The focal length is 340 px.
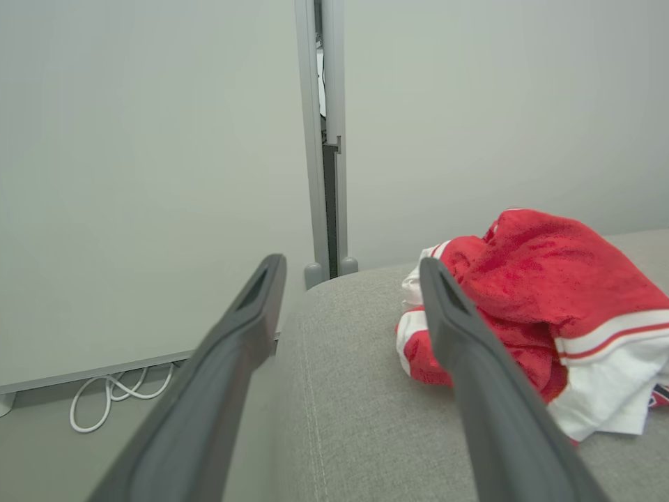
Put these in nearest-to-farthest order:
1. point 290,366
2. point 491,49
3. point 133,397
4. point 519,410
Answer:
point 519,410 → point 290,366 → point 491,49 → point 133,397

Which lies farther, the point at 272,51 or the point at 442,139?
the point at 442,139

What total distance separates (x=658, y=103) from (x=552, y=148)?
32.9cm

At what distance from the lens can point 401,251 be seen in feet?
2.607

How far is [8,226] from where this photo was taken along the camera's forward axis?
584mm

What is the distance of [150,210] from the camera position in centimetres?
62.9

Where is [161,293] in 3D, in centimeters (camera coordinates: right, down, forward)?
(-34.6, 8.4, 69.7)

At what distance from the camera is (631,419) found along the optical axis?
204 mm

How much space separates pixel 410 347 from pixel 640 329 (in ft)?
0.459

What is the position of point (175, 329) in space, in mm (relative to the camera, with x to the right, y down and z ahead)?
(-338, 166, 738)

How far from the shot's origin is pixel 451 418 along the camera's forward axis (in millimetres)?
240

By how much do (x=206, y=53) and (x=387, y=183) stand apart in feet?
1.300

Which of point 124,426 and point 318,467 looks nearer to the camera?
point 318,467

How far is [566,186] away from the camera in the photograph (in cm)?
82.3

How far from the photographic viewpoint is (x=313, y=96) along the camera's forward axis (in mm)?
612

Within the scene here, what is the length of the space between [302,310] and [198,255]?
34.2 cm

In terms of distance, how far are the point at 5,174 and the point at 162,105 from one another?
0.271m

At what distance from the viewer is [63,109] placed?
536 mm

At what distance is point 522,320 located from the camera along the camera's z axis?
204 mm

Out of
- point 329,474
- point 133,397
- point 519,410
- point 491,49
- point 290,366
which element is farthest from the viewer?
point 133,397

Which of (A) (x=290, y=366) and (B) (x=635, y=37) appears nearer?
(A) (x=290, y=366)

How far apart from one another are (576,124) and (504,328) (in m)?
0.785

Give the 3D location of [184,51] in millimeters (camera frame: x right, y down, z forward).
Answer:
(-238, -315, 542)
